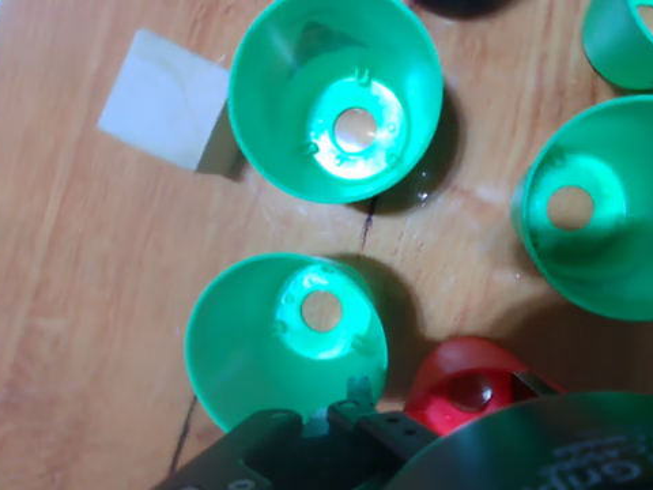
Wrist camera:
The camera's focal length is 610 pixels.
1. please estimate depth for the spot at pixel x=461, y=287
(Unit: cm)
The depth is 30.8 cm.
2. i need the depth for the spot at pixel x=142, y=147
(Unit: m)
About 0.273 m from the camera.
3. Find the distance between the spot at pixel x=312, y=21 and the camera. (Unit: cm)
Maybe 23.9 cm.
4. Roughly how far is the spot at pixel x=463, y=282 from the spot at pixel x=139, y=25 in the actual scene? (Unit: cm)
My estimate is 21.2 cm.
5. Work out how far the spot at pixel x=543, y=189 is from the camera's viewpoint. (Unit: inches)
11.7 in.
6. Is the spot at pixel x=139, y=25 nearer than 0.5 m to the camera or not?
yes
